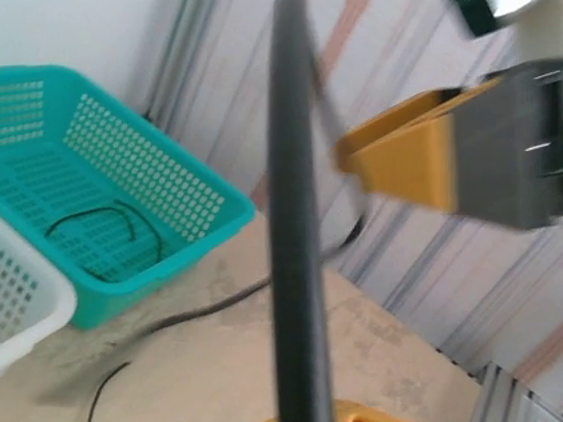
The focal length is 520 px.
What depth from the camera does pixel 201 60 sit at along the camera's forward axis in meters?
0.91

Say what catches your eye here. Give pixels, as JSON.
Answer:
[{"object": "black cable", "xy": [302, 250]}]

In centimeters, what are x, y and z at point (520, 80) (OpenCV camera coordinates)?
(8.4, -4.6, 17.8)

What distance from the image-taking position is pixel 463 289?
78.5 centimetres

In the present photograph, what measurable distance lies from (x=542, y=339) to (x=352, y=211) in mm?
350

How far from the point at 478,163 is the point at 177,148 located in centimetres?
54.8

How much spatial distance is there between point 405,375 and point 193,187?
1.243 ft

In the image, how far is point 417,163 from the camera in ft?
0.61

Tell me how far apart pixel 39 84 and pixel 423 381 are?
0.65m

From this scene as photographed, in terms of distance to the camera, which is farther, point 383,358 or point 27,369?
point 383,358

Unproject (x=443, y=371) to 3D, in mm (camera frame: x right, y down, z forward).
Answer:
(233, 232, 725)

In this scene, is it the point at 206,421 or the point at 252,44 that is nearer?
the point at 206,421

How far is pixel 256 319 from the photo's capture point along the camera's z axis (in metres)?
0.66

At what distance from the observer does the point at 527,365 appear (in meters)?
0.77

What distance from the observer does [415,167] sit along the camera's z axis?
187 millimetres

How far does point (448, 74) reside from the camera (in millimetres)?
717

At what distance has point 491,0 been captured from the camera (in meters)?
0.22
